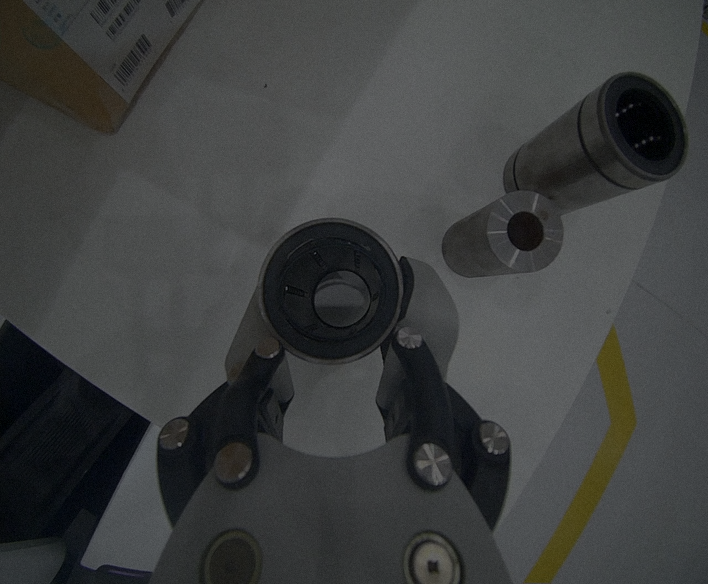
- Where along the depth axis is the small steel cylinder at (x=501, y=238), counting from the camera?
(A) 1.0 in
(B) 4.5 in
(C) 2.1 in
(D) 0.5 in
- (B)
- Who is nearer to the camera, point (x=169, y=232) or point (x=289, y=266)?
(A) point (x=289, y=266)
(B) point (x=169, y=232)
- (A)
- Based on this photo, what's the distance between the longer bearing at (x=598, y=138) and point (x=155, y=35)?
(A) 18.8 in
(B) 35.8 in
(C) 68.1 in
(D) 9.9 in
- (D)
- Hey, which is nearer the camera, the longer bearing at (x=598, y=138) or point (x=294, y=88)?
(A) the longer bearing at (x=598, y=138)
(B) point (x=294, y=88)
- (A)
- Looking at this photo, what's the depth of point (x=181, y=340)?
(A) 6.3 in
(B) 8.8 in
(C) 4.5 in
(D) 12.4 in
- (A)
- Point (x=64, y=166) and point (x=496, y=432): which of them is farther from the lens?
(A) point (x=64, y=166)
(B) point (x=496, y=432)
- (A)
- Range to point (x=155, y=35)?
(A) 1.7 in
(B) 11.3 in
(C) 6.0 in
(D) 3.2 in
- (C)
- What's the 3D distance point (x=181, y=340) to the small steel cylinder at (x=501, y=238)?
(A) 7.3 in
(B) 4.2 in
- (A)
